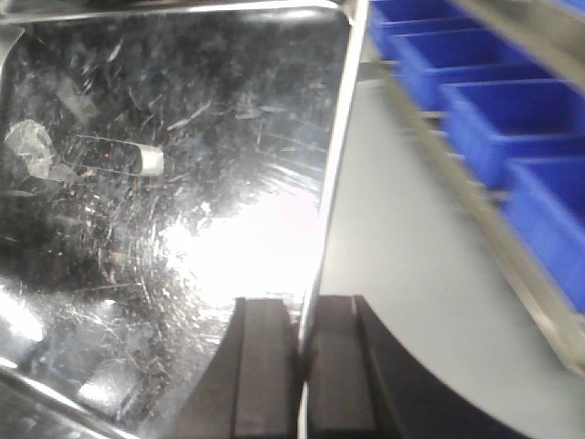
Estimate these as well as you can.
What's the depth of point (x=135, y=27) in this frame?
180 mm
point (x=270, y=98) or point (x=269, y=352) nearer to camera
Point (x=269, y=352)
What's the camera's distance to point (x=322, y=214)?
131 mm
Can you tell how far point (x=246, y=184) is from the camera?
141 mm
